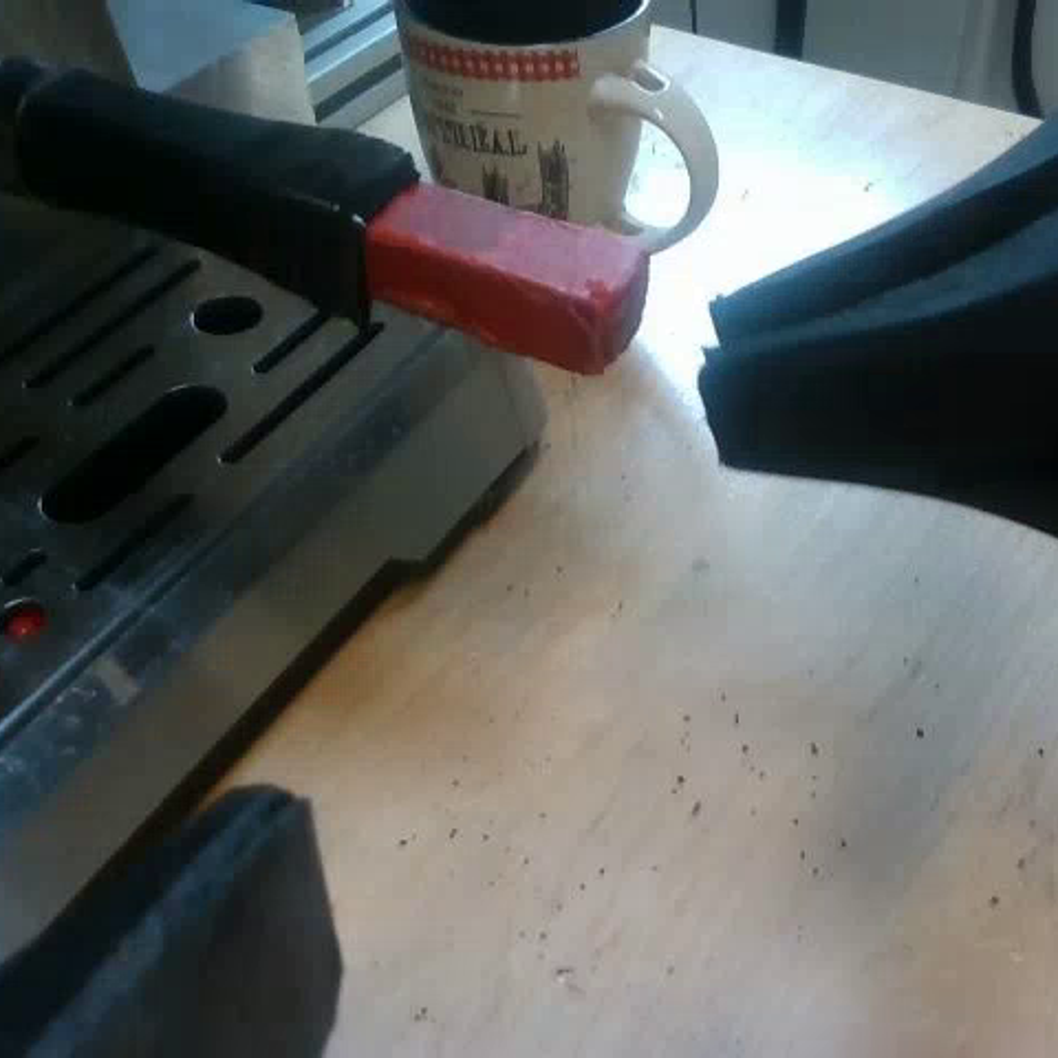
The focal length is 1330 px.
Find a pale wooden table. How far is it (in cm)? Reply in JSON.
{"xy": [834, 664], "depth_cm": 36.5}
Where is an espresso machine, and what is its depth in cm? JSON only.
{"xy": [219, 594], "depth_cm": 31.1}
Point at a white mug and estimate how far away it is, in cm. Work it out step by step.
Pixel: (558, 111)
Opposite edges: (417, 125), (706, 125)
Apparent size = 706 - 417 = 289 px
Actual size ≈ 9.4 cm
Depth = focal length × actual size / apparent size = 1330 × 9.4 / 289 = 43.3 cm
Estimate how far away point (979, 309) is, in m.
0.193
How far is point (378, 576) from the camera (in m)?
0.383
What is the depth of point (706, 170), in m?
0.431
